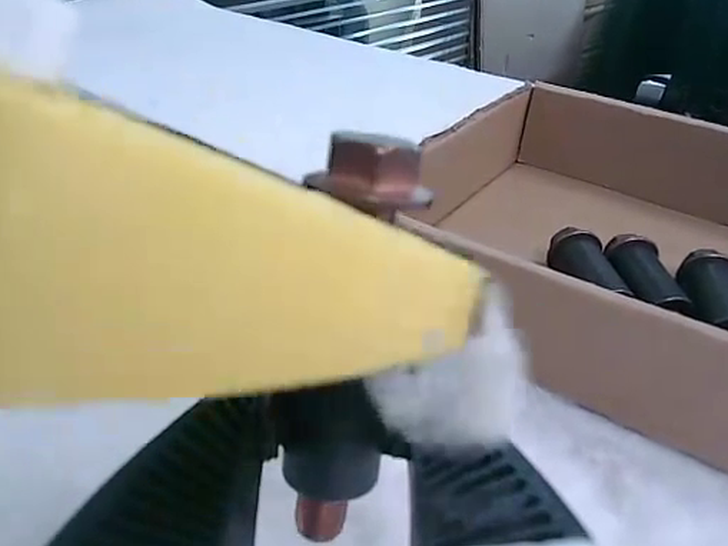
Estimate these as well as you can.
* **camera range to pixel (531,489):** 4 in
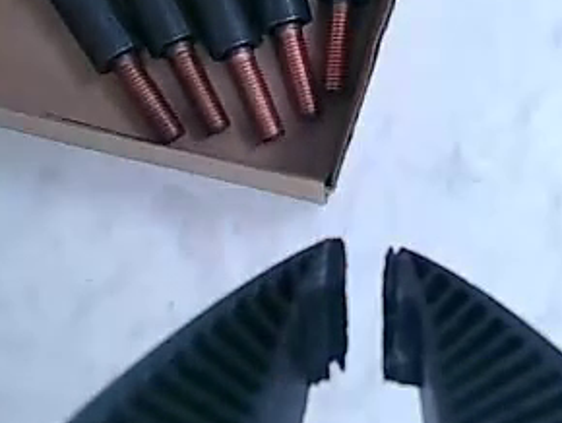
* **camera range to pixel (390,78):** 11 in
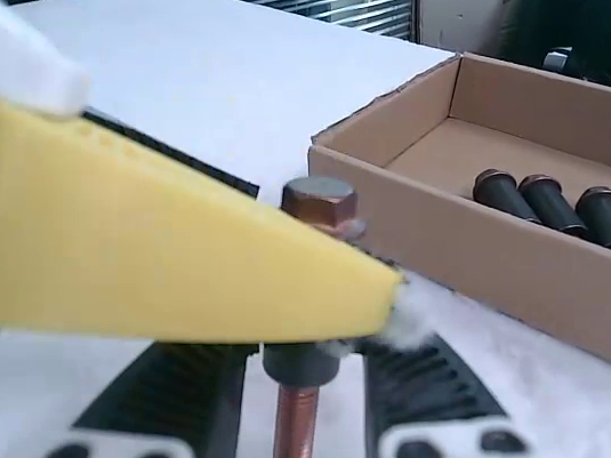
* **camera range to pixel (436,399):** 3 in
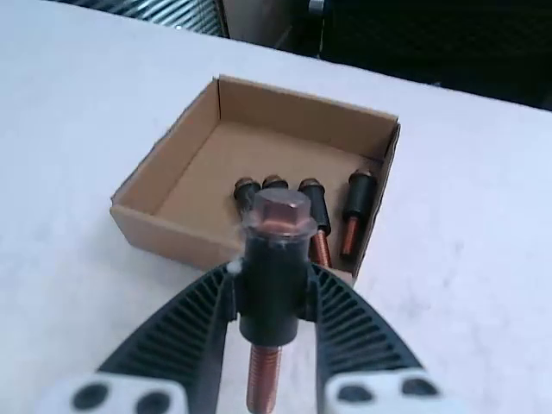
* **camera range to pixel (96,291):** 10 in
